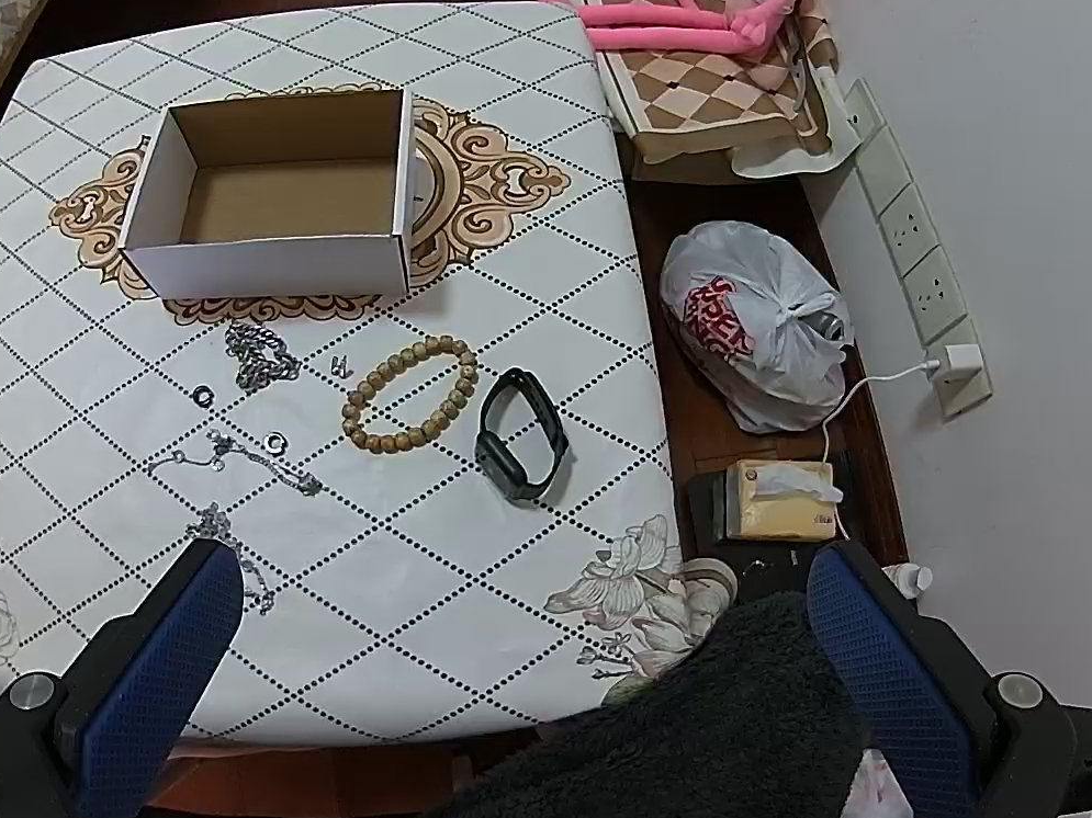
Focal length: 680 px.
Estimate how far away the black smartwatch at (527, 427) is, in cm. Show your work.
Physical size ~ 5.7 cm
Endpoints: (484, 471), (553, 403)
Size in pixels = sqrt((553 - 484)**2 + (471 - 403)**2) = 97 px
Depth = focal length * physical size / size in pixels = 680 * 5.7 / 97 = 40.0 cm
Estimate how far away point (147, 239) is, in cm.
39.0
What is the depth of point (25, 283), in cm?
41.7
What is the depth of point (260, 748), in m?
0.329
